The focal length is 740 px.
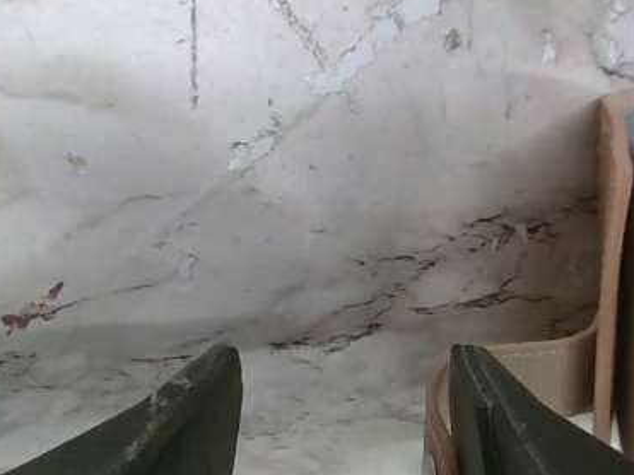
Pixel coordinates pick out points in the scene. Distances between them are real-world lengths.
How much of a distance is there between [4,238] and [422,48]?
0.104 m

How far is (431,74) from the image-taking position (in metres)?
0.185

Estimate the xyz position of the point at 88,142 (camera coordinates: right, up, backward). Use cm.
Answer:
(-4.7, 1.9, -15.8)

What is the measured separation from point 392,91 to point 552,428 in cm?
10.7

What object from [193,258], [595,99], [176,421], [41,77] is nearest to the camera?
[176,421]

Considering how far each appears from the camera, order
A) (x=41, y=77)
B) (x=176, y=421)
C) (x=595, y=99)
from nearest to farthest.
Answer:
1. (x=176, y=421)
2. (x=41, y=77)
3. (x=595, y=99)

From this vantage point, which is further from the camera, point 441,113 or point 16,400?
point 441,113

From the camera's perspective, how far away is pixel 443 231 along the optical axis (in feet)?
0.645

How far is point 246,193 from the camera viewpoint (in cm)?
17.3

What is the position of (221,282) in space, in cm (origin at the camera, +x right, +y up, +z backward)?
(-2.2, -1.1, -17.6)

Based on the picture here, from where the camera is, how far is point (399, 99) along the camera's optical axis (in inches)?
7.20

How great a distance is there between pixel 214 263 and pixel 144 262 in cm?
1.6

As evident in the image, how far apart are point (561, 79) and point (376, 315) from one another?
82 millimetres

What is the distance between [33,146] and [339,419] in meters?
0.102

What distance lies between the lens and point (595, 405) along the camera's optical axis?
193mm

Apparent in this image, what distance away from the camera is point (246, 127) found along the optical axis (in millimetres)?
170

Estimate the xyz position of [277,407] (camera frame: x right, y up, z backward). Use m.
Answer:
(-0.010, -0.044, -0.190)

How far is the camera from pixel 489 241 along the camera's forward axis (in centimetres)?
20.3

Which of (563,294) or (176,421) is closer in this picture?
(176,421)

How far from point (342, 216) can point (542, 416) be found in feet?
0.304

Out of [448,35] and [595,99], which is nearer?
[448,35]

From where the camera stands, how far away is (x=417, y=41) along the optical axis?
18.1 cm

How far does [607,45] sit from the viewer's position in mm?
204
